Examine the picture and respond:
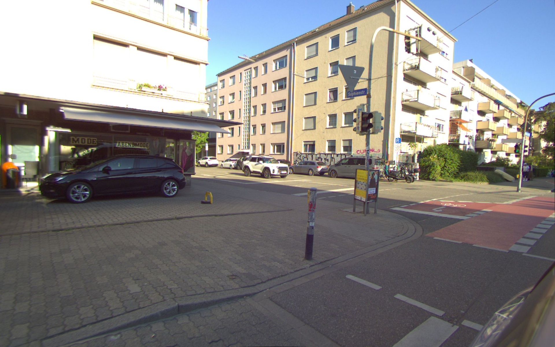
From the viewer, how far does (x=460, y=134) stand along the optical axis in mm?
34211

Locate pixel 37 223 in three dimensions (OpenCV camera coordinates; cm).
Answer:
(-468, 101, 569)

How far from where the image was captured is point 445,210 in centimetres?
873

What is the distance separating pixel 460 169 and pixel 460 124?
13.0 meters

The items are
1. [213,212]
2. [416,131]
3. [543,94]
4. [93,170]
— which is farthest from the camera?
[416,131]

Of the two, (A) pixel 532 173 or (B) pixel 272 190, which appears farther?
(A) pixel 532 173

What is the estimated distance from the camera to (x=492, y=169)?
79.8ft

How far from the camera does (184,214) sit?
6452 mm

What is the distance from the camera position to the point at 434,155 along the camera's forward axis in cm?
2379

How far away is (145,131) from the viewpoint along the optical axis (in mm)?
12848

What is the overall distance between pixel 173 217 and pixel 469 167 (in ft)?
92.6

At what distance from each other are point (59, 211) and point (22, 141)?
6.22 metres

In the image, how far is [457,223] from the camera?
6904 mm

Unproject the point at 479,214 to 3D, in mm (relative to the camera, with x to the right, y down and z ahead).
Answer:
(5923, 1216, 8277)

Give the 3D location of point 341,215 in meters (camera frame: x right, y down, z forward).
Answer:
(1.82, 1.17, 7.75)

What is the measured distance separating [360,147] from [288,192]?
18278 mm

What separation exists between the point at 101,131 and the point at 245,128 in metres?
34.4

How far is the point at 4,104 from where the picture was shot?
31.2ft

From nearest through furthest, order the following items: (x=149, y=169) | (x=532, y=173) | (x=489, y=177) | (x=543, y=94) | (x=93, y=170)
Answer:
(x=93, y=170) → (x=149, y=169) → (x=543, y=94) → (x=489, y=177) → (x=532, y=173)

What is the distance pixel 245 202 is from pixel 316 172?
22.2m

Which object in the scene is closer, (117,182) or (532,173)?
(117,182)

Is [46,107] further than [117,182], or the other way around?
[46,107]

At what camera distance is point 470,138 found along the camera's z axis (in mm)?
35571
